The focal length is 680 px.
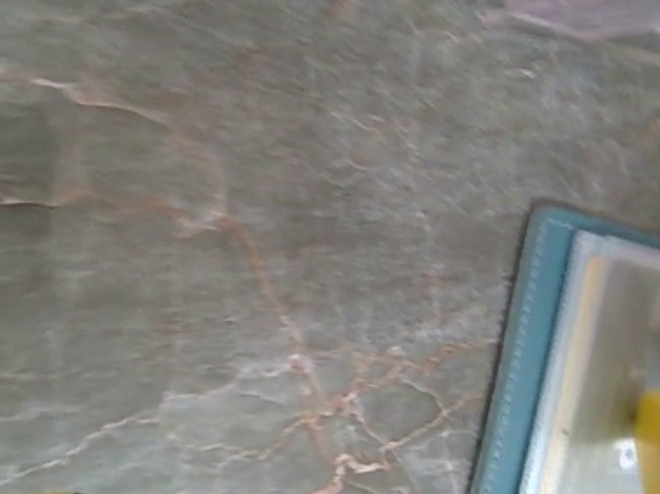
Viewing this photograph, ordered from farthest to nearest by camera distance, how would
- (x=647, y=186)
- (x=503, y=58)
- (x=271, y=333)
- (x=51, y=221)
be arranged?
(x=647, y=186) > (x=503, y=58) > (x=271, y=333) > (x=51, y=221)

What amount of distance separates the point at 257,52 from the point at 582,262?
10.3 centimetres

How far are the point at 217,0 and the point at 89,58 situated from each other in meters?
0.028

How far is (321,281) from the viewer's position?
0.151 metres

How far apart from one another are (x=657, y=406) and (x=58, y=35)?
0.540 ft

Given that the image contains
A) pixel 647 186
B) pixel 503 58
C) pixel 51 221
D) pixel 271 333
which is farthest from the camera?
pixel 647 186

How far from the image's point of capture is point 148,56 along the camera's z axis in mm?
129

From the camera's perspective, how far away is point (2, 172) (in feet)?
0.391

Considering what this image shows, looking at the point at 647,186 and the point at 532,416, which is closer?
the point at 532,416

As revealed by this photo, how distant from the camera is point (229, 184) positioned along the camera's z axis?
0.456ft

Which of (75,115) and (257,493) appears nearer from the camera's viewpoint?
(75,115)

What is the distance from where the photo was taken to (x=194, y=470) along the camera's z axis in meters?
0.140

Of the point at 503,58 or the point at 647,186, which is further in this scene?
the point at 647,186

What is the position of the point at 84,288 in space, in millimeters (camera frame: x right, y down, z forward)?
(-46, 8, 127)

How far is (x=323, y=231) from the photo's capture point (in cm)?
15.0

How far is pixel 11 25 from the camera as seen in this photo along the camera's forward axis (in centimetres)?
11.8

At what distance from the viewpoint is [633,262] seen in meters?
0.196

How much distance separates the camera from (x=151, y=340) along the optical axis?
13.4cm

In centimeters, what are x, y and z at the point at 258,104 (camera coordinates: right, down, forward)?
(-1.5, -2.9, 14.0)

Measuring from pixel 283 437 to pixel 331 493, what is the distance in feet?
0.065

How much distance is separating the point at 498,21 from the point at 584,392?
100mm

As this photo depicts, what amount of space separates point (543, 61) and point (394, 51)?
45mm

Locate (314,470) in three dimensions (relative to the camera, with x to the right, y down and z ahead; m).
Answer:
(-0.004, 0.051, 0.154)
